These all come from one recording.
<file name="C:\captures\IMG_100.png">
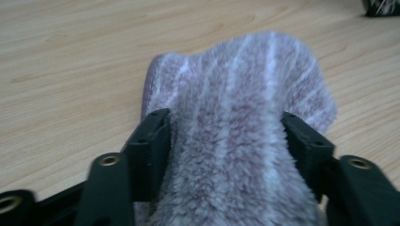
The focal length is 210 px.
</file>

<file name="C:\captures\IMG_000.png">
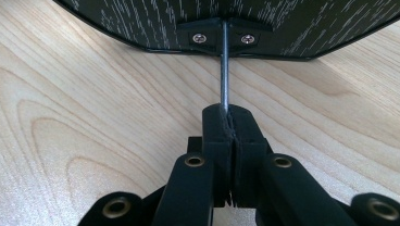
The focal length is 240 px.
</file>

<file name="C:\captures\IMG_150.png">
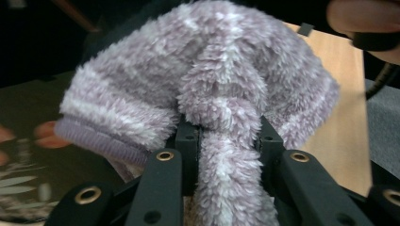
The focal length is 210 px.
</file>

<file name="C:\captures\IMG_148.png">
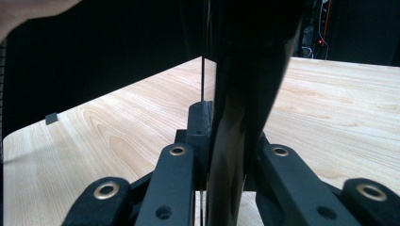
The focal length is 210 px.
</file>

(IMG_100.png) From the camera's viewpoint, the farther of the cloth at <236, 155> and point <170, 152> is point <170, 152>.
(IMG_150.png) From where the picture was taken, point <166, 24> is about 0.08 m away.
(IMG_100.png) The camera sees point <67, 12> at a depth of 0.26 m.
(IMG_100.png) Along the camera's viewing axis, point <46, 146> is 0.14 m out.
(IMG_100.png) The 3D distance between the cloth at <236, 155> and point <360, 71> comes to 0.18 m.
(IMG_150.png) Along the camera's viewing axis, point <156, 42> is 0.08 m out.
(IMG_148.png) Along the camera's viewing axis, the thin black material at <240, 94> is 0.05 m out.
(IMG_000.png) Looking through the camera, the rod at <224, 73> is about 0.10 m away.
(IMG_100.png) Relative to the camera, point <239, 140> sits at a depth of 0.07 m.
